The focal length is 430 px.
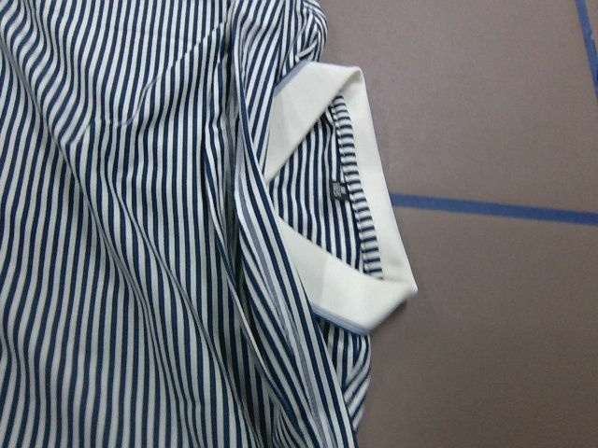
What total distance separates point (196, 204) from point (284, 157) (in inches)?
2.53

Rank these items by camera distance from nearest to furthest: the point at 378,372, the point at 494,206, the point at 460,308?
the point at 378,372 < the point at 460,308 < the point at 494,206

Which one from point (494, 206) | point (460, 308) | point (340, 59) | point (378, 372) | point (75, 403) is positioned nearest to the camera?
point (75, 403)

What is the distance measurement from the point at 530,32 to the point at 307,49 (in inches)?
7.96

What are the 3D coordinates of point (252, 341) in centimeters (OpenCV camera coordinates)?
(-2.5, 6.3, 22.9)

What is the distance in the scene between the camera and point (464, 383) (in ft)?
0.845

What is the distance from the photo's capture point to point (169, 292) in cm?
23.8

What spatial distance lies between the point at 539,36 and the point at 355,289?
28.6 cm

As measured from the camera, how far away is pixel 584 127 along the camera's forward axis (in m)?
0.341

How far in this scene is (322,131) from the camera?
0.960 feet

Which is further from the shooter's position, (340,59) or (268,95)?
(340,59)

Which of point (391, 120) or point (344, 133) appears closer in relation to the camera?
point (344, 133)

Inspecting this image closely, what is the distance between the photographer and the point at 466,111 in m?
0.328

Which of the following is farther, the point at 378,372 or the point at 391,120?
the point at 391,120

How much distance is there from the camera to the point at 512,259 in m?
0.291

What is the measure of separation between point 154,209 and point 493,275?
8.68 inches

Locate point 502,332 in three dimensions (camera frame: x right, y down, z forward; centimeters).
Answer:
(12.7, 7.0, 27.2)

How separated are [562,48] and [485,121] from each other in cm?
11.7

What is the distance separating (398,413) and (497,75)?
26.8 cm

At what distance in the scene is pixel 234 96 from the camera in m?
0.288

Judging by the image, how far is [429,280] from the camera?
277 millimetres

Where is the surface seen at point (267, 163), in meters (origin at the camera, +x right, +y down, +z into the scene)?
(-0.021, -0.038, 0.278)

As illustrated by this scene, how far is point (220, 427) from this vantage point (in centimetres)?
21.9
